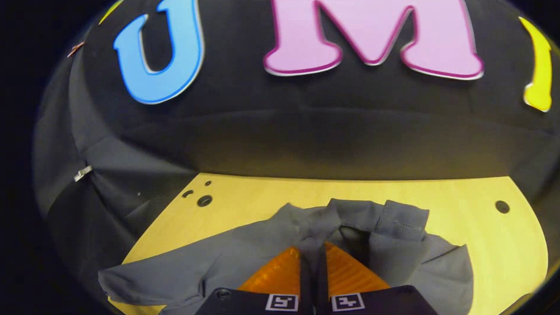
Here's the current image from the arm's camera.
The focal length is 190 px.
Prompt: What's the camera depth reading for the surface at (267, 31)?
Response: 23.4 cm

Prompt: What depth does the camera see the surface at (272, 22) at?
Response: 22.0 cm

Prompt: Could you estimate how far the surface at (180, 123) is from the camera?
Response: 46.1 cm

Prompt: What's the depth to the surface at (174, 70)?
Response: 31.3 cm

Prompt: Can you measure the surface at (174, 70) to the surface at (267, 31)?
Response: 21.6 cm

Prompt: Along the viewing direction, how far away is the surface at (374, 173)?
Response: 44.0 cm

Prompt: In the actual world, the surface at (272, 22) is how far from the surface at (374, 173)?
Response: 44.2 cm

